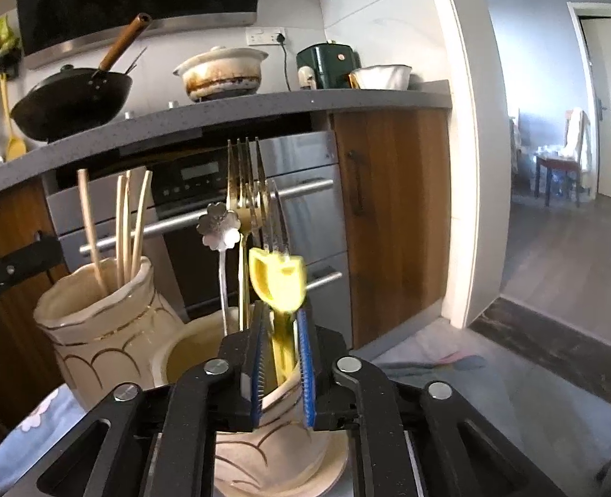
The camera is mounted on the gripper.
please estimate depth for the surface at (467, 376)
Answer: Around 8.4 inches.
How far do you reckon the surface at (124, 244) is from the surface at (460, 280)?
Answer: Around 40.0 inches.
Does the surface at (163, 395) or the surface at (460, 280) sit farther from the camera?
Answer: The surface at (460, 280).
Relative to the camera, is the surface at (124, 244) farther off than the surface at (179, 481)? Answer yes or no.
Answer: Yes.
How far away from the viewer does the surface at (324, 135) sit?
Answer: Around 23.5 inches.
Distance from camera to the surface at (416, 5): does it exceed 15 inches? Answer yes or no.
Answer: Yes.
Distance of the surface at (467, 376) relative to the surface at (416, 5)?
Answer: Around 39.6 inches.
